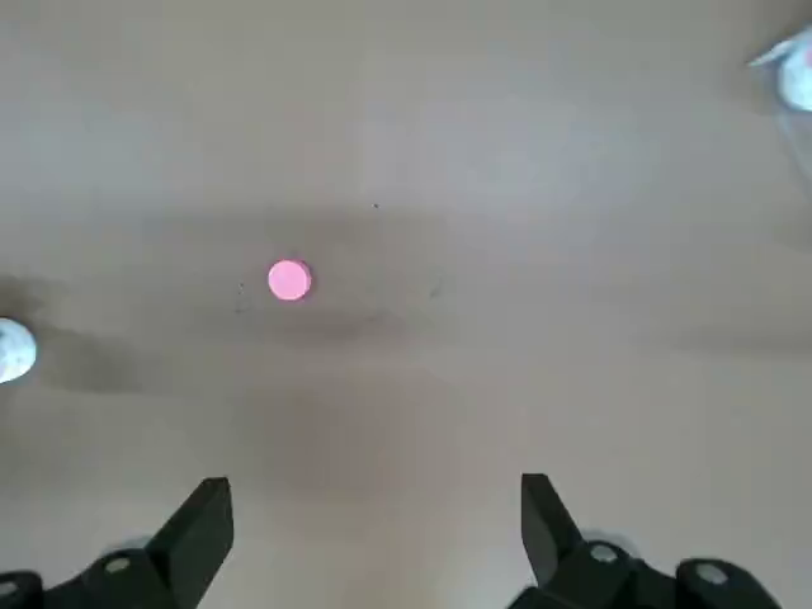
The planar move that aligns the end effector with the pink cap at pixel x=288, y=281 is 11 cm left and 4 cm up.
